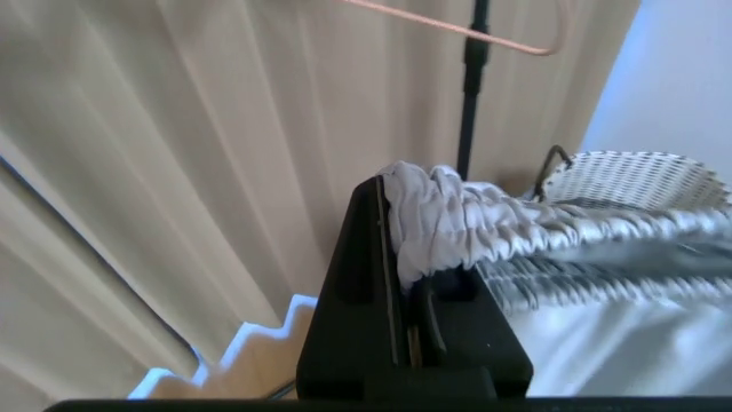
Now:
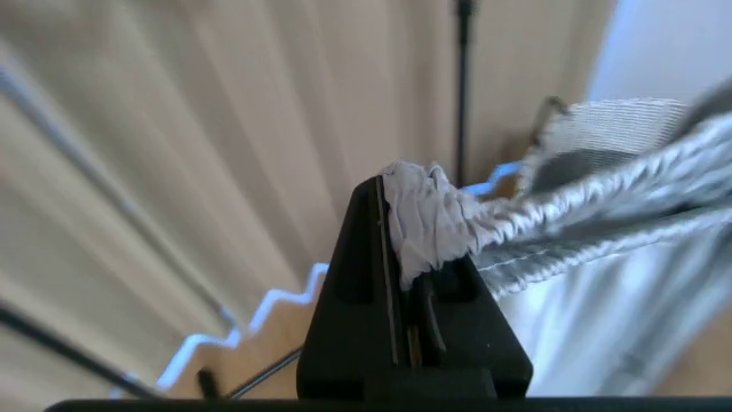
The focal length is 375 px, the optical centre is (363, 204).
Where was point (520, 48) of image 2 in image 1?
[523, 91]
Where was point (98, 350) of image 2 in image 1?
[44, 390]
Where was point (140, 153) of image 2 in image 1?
[108, 182]
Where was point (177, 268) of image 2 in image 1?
[143, 303]
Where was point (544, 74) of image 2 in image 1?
[545, 117]
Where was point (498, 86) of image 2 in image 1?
[498, 127]
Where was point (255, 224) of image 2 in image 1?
[233, 259]
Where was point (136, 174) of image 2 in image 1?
[102, 204]
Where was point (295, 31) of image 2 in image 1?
[290, 62]
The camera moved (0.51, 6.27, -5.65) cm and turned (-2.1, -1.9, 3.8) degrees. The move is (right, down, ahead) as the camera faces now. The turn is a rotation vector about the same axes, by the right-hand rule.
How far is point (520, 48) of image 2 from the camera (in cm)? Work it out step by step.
Same point in image 1: (523, 91)
Lens distortion: small
Corrected for the turn = (523, 91) rotated by (2.1, 1.9, -3.8) degrees = (531, 63)
Parallax in y = 63 − 48 = 15 px
Pixels from centre = 63 − 204 = -141 px
Depth = (focal length × move down − pixels from centre × move ahead) / parallax = (375 × 6.27 − (-141) × (-5.65)) / 15 = (2351.25 − 796.65) / 15 = 1554.6 / 15 = 103.6 cm
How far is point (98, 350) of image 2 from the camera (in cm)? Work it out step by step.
Same point in image 1: (44, 390)
Lens distortion: small
Corrected for the turn = (44, 390) rotated by (2.1, 1.9, -3.8) degrees = (82, 388)
Parallax in y = 388 − 350 = 38 px
Pixels from centre = 388 − 204 = 184 px
Depth = (focal length × move down − pixels from centre × move ahead) / parallax = (375 × 6.27 − 184 × (-5.65)) / 38 = (2351.25 − (-1039.6)) / 38 = 3390.85 / 38 = 89.2 cm
